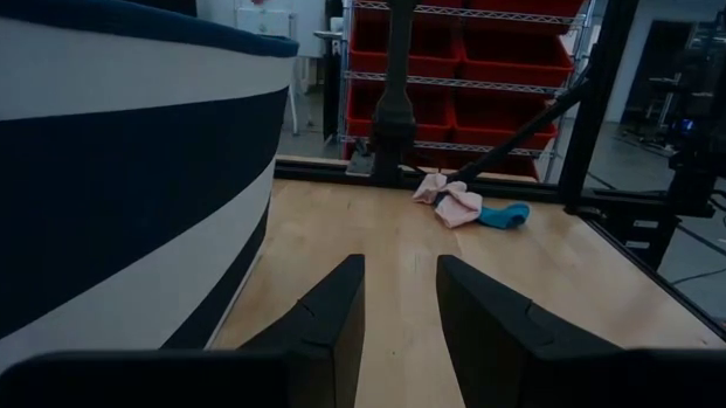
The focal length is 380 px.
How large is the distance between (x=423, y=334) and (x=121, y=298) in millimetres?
270

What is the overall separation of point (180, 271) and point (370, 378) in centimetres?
18.0

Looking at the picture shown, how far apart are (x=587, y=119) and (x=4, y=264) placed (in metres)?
0.792

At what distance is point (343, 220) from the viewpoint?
23.54 inches

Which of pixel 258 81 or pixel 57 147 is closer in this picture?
pixel 57 147

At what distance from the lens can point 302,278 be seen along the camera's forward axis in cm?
43.7

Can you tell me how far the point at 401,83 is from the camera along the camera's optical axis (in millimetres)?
687

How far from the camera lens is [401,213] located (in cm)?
64.0

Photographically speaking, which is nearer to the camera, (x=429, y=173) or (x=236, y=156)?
(x=236, y=156)

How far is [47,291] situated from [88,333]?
0.031m

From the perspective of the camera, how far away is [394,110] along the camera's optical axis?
2.285 ft

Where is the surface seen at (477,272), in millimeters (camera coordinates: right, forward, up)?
(28, 91, -17)

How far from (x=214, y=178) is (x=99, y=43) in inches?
3.93

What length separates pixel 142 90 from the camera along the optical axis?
0.139 meters

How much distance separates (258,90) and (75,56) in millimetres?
129

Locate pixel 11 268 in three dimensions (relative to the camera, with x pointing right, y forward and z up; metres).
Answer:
(-0.104, 0.112, -0.019)

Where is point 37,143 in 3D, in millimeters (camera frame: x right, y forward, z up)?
(-93, 109, 17)

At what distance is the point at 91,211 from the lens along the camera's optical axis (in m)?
0.133

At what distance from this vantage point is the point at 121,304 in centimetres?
16.2

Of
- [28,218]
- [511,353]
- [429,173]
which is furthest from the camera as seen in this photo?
[429,173]

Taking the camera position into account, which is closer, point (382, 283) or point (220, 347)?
point (220, 347)

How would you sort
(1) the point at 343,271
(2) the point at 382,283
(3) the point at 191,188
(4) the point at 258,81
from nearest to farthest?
(1) the point at 343,271
(3) the point at 191,188
(4) the point at 258,81
(2) the point at 382,283

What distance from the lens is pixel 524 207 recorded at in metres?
0.622
